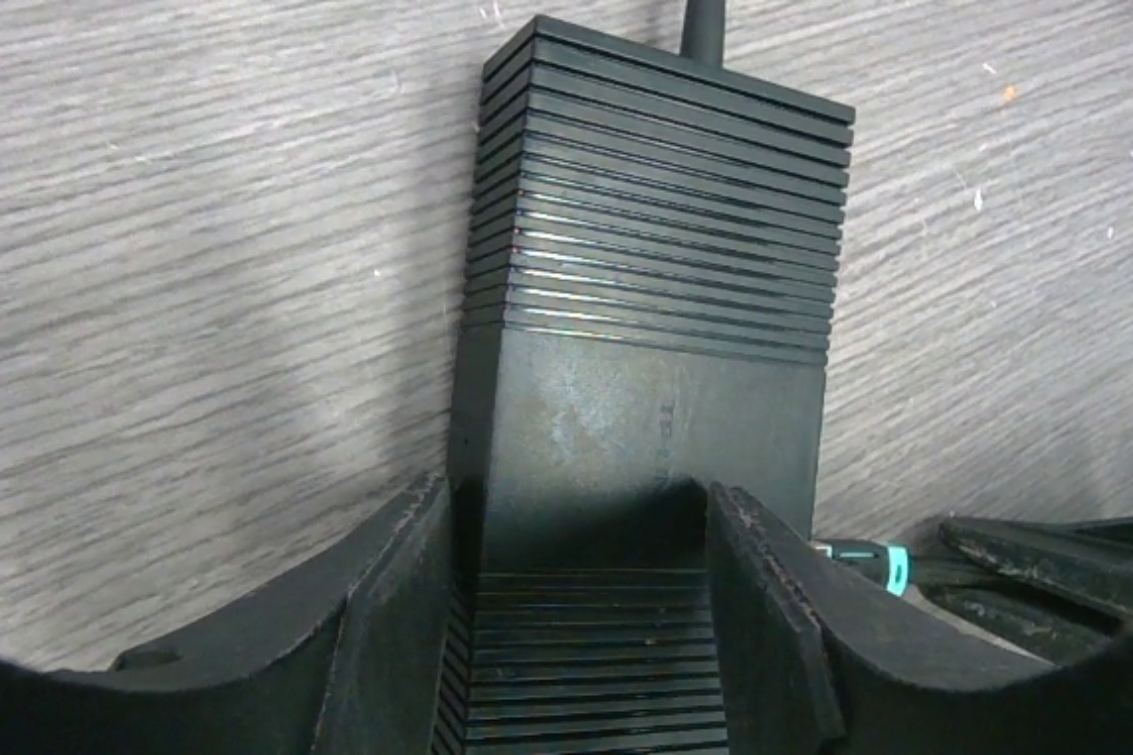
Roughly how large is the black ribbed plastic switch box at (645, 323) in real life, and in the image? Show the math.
True size ≈ 8.6 cm
Endpoints: (623, 560), (672, 53)
Size in pixels = √((672 - 623)² + (560 - 53)²) = 509 px
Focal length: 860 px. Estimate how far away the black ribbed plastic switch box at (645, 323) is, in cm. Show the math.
Depth = focal length · true size / size in pixels = 860 · 8.6 / 509 = 14.5 cm
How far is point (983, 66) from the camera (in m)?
0.210
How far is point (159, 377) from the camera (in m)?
0.139
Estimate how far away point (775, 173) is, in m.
0.155
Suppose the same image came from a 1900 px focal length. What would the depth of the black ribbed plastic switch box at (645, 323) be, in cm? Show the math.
Depth = focal length · true size / size in pixels = 1900 · 8.6 / 509 = 32.1 cm
